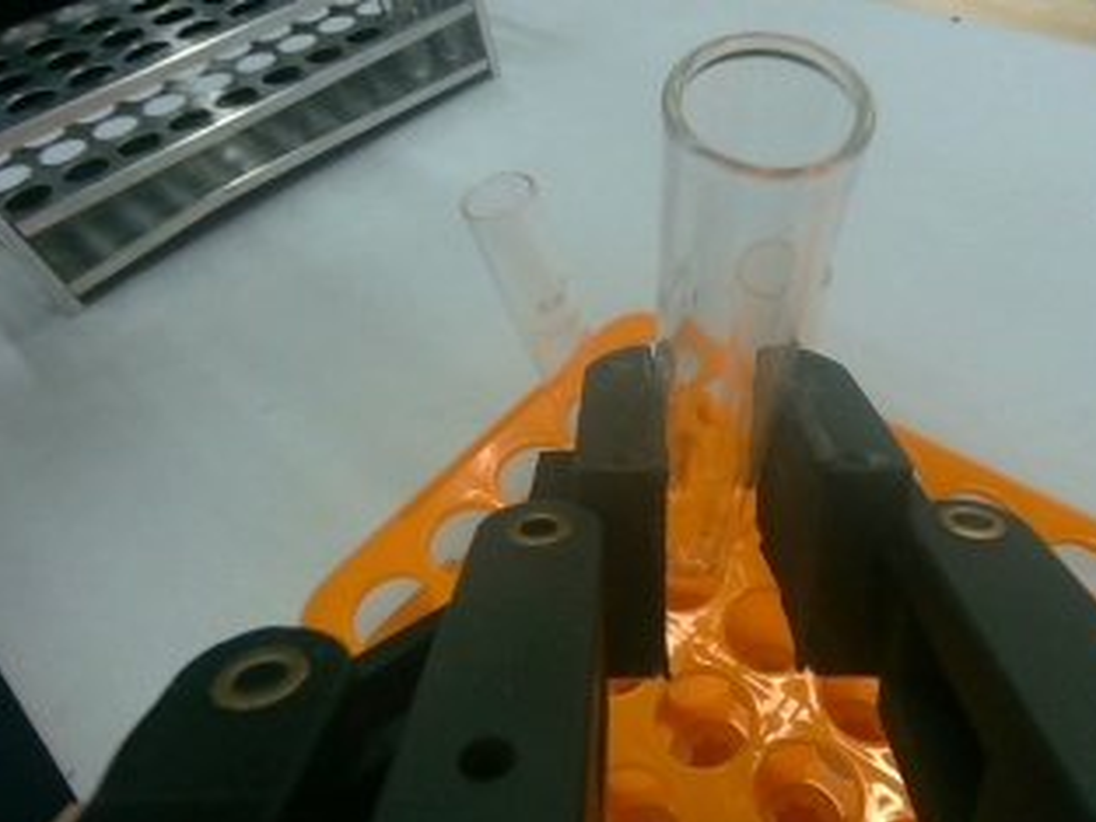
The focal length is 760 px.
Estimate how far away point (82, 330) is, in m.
0.314
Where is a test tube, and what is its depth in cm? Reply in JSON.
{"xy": [502, 211], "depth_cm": 14.0}
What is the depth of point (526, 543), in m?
0.070
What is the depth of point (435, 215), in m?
0.341
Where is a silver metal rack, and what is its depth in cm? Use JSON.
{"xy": [131, 110], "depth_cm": 32.1}
